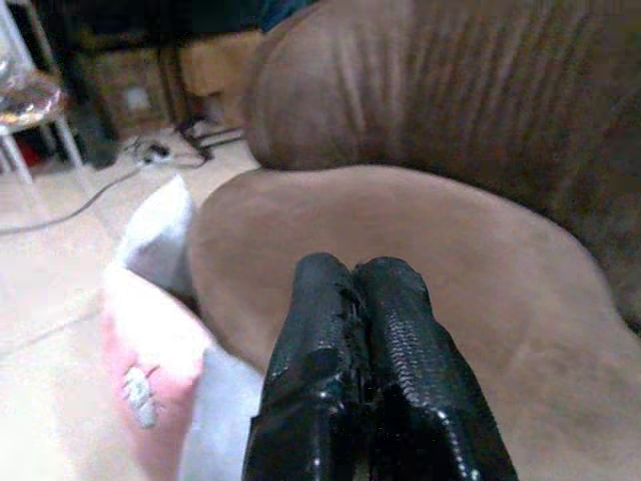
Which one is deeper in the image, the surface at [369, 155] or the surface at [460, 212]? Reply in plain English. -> Of the surface at [460, 212] and the surface at [369, 155], the camera is farther from the surface at [369, 155].
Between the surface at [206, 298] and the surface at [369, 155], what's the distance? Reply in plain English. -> The vector from the surface at [206, 298] to the surface at [369, 155] has a length of 46.1 centimetres.
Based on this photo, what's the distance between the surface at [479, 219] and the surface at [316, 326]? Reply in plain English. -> The vector from the surface at [479, 219] to the surface at [316, 326] has a length of 61.6 centimetres.
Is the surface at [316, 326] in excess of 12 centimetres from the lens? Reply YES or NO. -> NO.
